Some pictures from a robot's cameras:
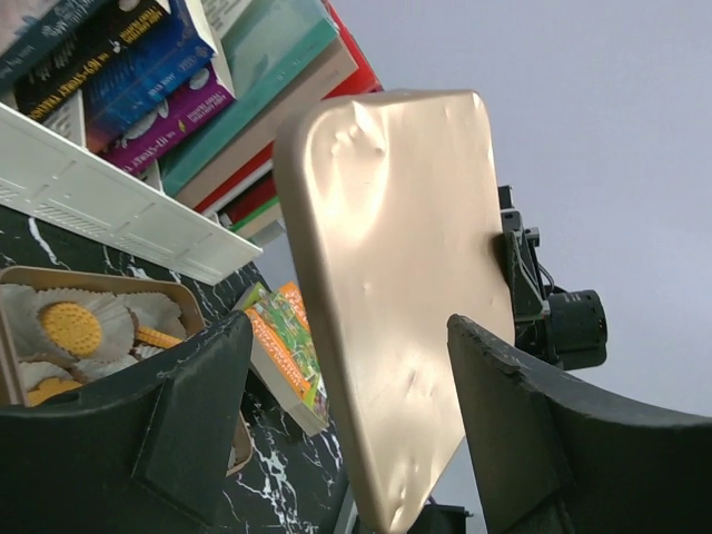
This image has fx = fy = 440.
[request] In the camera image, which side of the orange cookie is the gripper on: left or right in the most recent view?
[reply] Right
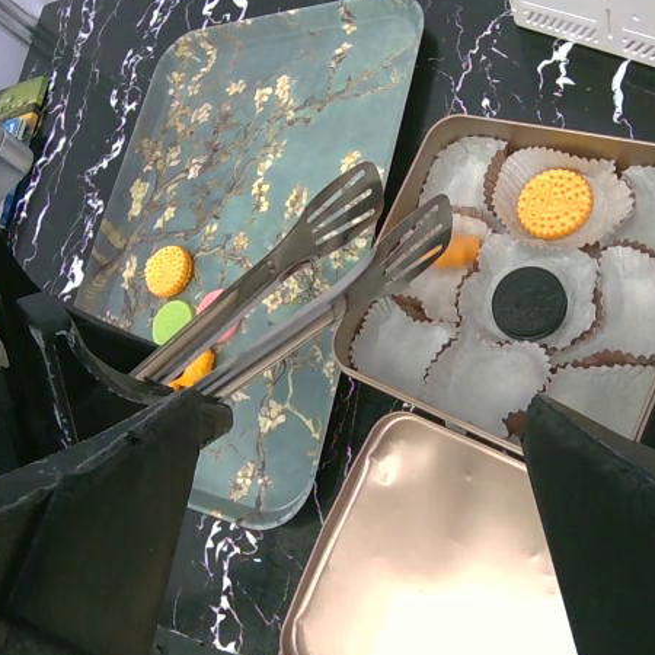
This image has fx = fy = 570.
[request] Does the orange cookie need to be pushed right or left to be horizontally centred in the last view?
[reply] Left
